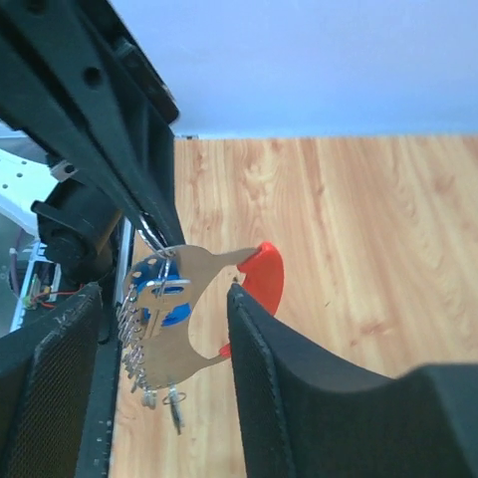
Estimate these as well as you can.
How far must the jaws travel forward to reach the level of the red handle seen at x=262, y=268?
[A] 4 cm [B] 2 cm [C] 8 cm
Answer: [A] 4 cm
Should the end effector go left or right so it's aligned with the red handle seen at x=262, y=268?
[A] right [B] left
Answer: [A] right
